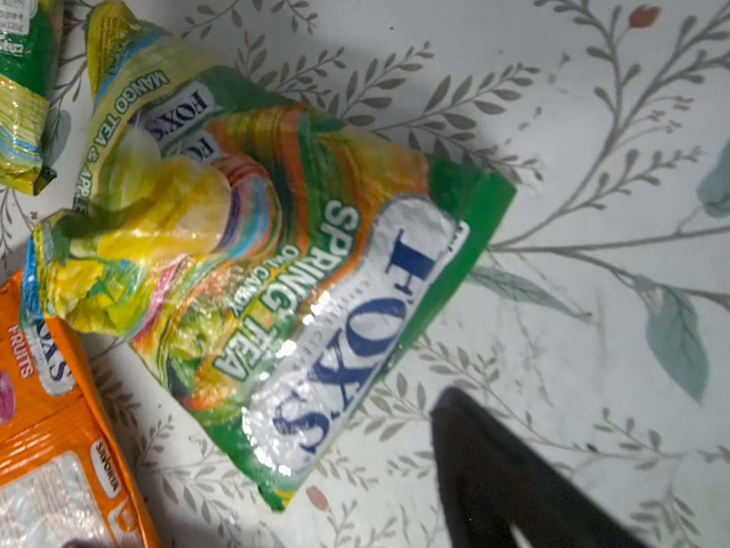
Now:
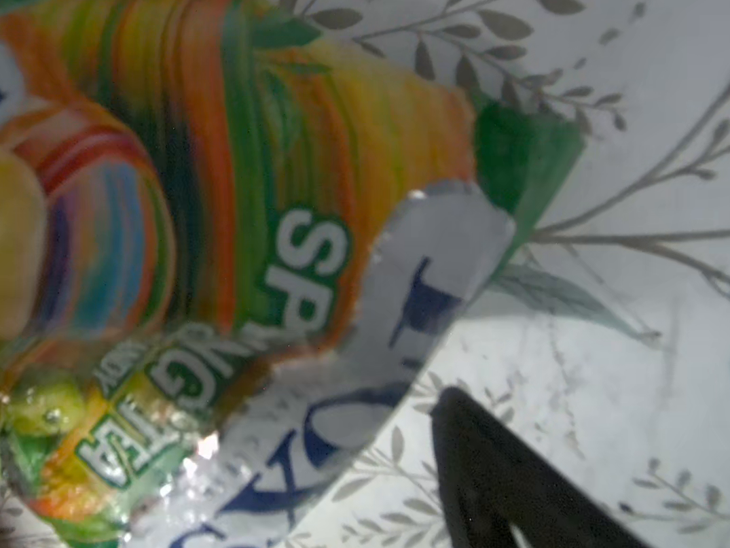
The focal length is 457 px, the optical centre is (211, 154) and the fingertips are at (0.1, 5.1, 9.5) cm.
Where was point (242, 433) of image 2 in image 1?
[312, 329]
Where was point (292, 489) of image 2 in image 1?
[342, 368]
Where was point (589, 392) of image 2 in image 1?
[550, 357]
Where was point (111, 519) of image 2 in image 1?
[237, 401]
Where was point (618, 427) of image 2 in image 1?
[575, 384]
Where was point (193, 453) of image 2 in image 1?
[286, 344]
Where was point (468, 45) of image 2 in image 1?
[439, 133]
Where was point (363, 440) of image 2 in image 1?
[380, 336]
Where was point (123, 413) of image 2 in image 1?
[246, 326]
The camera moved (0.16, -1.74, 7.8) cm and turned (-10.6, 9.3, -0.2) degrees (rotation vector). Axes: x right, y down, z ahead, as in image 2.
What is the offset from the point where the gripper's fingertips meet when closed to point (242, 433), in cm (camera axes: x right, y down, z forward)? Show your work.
Match in image 1: (312, 329)
Lens distortion: small
Without the rotation = (312, 329) rotated by (10.6, -9.3, 0.2) degrees = (233, 235)
Parallax in y = 235 - 433 = -198 px
Pixels from centre = 235 - 154 = 81 px
Depth = (focal length * move down - pixels from centre * move ahead) / parallax = (457 * (-1.74) - 81 * 7.8) / (-198) = (-795.18 - 631.8) / (-198) = -1426.98 / (-198) = 7.2 cm
Right of the camera ~ 0.5 cm
Down from the camera ~ 4.1 cm
From the fingertips = (right, down, depth) - fingertips = (0.5, 4.1, 7.2) - (0.1, 5.1, 9.5) = (0.4, -1.0, -2.3) cm
Is that point where the fingertips would close? no
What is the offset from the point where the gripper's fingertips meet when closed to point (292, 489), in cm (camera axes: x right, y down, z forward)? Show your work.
Match in image 1: (342, 368)
Lens distortion: small
Without the rotation = (342, 368) rotated by (10.6, -9.3, 0.2) degrees = (258, 267)
Parallax in y = 267 - 489 = -222 px
Pixels from centre = 267 - 154 = 113 px
Depth = (focal length * move down - pixels from centre * move ahead) / parallax = (457 * (-1.74) - 113 * 7.8) / (-222) = (-795.18 - 881.4) / (-222) = -1676.58 / (-222) = 7.6 cm
Right of the camera ~ 1.4 cm
Down from the camera ~ 5.2 cm
From the fingertips = (right, down, depth) - fingertips = (1.4, 5.2, 7.6) - (0.1, 5.1, 9.5) = (1.3, 0.1, -1.9) cm
Is that point where the fingertips would close? yes
